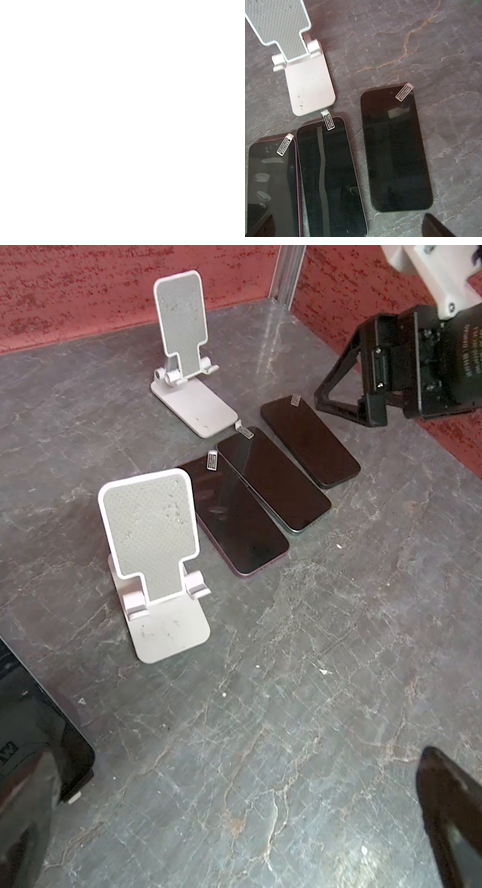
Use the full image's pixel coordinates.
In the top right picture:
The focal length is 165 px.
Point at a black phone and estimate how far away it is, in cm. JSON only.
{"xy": [395, 151], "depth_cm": 21.0}
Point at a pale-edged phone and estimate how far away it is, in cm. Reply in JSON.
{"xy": [332, 184], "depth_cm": 20.9}
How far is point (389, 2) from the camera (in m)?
0.275
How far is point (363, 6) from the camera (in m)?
0.281
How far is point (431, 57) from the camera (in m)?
0.241
